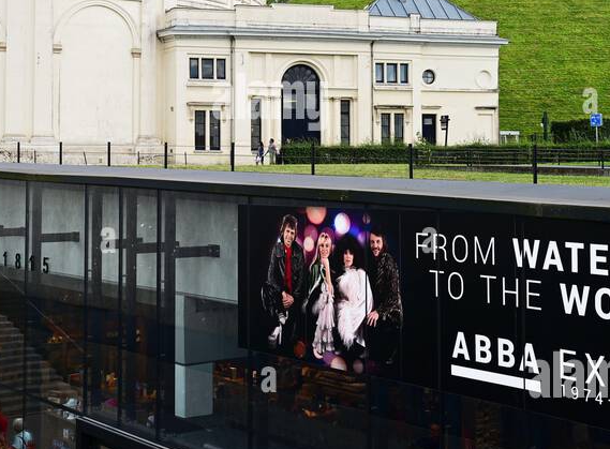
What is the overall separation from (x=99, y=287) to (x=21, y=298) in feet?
9.38

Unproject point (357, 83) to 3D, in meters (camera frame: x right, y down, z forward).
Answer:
(3.04, -8.24, 53.20)

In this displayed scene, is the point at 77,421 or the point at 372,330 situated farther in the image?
the point at 77,421

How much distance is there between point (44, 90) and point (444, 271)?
145 feet

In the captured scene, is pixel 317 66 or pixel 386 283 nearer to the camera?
pixel 386 283

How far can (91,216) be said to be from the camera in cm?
1503

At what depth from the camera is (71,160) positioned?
51.1m

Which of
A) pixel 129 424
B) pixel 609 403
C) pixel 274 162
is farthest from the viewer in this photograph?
pixel 274 162

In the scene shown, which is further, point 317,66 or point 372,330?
point 317,66

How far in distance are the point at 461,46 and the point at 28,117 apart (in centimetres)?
2615

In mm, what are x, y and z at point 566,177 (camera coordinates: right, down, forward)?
(6846, -1260, 24412)

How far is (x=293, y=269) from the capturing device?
1124 cm

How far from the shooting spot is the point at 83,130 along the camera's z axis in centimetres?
5151

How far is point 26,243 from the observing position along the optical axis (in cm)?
1699

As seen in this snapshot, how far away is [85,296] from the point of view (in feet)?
49.8

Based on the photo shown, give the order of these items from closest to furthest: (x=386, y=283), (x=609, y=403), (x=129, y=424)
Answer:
(x=609, y=403) < (x=386, y=283) < (x=129, y=424)

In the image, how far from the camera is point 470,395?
9.13 m

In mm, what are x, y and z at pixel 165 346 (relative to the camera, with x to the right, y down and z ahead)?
(-1989, 1726, 13205)

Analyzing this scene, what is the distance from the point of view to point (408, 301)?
9.84m

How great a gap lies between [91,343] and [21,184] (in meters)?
3.95

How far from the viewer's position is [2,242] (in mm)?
17638

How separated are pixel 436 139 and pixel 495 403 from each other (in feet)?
158

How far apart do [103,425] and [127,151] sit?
3896 centimetres
